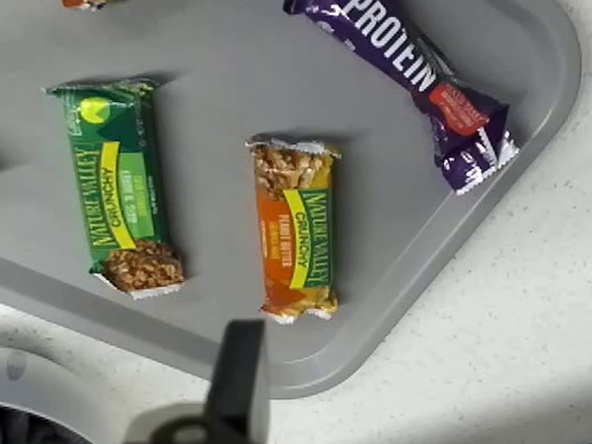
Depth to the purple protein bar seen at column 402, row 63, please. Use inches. 16 in or so.
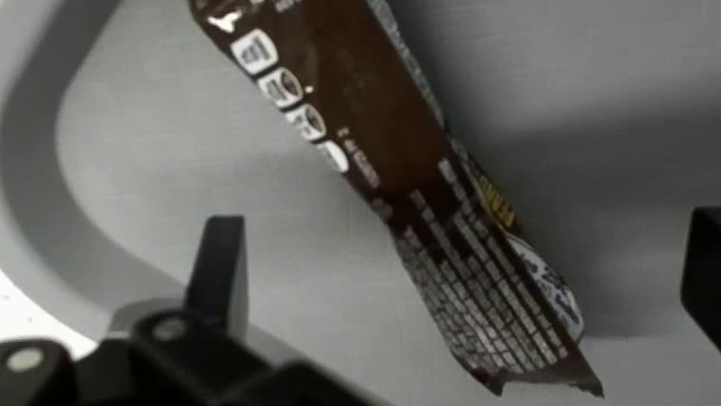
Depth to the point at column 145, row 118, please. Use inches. 8 in or so.
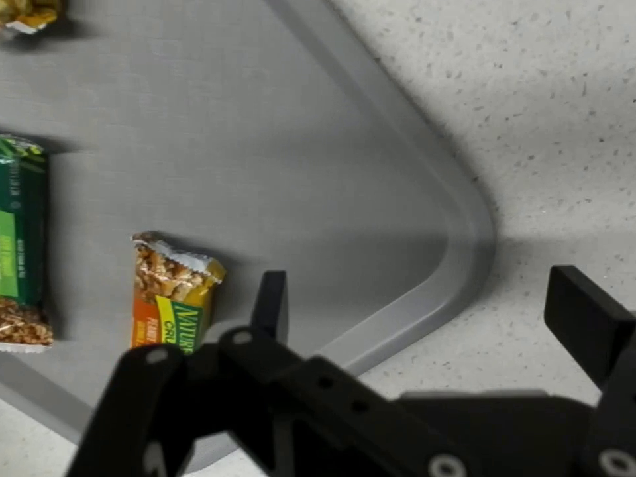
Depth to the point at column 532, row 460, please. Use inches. 3 in or so.
